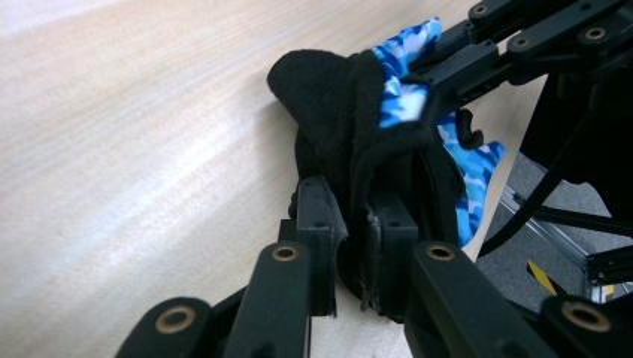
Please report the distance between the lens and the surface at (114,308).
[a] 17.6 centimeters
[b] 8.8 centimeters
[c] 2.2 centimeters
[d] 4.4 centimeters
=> b
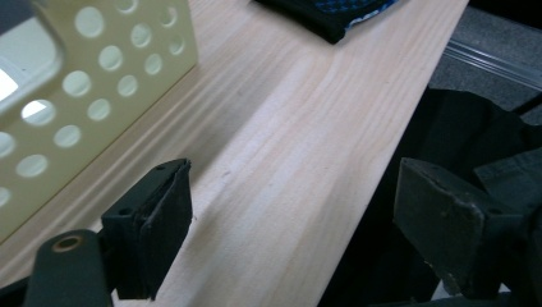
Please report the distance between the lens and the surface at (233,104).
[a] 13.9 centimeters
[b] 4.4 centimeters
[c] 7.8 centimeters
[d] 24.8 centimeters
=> a
